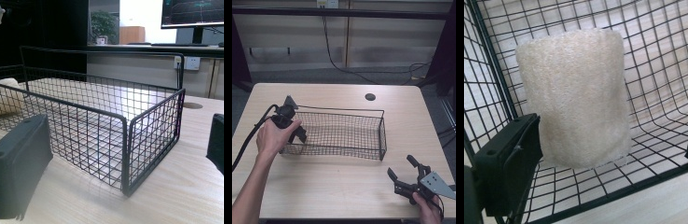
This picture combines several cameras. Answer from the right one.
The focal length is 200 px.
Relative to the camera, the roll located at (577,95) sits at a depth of 10.4 cm.
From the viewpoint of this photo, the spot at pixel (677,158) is 18.5 cm away.
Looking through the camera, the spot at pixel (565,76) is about 10.1 cm away.
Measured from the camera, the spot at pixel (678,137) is 18.3 cm away.
